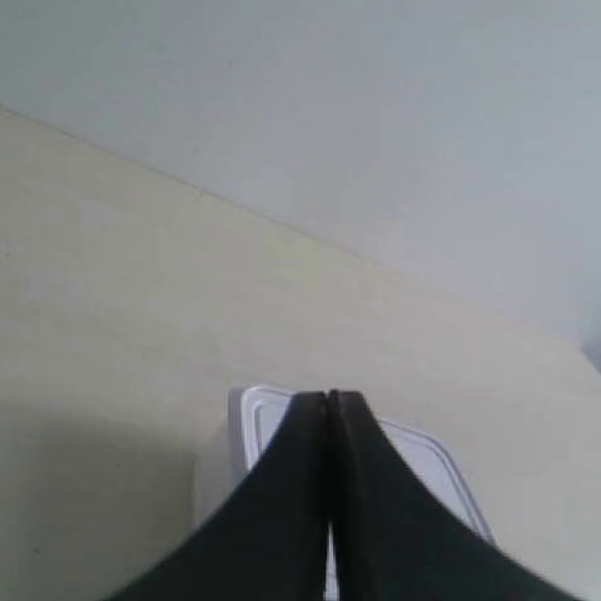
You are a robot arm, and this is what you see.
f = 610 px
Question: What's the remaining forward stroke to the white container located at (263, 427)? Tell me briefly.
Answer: 19.8 cm forward.

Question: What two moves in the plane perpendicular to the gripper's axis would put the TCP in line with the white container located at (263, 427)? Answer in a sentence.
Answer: The in-plane displacement from the gripper axis to the white container located at (263, 427) amounts to 3.4 cm left and 13.5 cm down.

